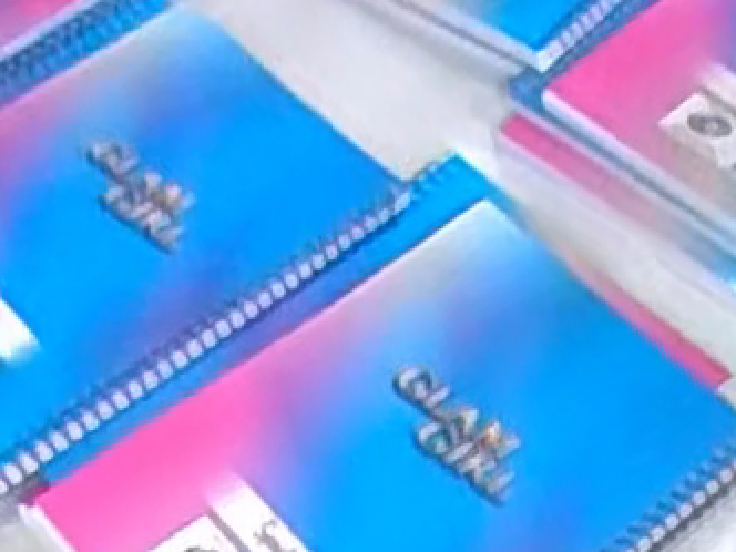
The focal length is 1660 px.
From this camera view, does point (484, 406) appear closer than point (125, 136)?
Yes

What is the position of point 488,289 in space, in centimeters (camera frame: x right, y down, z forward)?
(4.4, 0.5, 60.1)

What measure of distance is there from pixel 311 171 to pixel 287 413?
112 mm

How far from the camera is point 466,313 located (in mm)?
594

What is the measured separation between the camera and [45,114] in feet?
2.212

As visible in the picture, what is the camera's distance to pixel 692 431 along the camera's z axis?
0.549m

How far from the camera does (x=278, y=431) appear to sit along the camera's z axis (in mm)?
565

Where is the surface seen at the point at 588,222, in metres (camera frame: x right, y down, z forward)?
(0.084, -0.020, 0.632)

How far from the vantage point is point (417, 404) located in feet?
1.870

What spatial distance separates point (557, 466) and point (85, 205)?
0.663 feet

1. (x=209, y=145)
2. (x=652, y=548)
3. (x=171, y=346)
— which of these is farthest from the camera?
(x=209, y=145)

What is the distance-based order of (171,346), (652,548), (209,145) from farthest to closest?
(209,145) > (171,346) > (652,548)

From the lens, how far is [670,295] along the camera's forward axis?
0.600 meters

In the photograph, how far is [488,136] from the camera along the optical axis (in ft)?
2.188

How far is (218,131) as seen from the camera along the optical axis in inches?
25.77

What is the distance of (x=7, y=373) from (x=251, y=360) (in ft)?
0.277

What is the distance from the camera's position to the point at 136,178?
646 millimetres

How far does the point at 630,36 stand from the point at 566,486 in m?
0.217

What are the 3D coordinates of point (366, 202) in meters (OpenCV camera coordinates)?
(0.000, -0.027, 0.628)

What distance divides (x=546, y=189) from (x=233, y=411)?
16.0cm

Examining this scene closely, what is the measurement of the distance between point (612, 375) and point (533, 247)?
6.5 cm

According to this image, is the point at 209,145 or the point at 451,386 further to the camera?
the point at 209,145

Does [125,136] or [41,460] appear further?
[125,136]
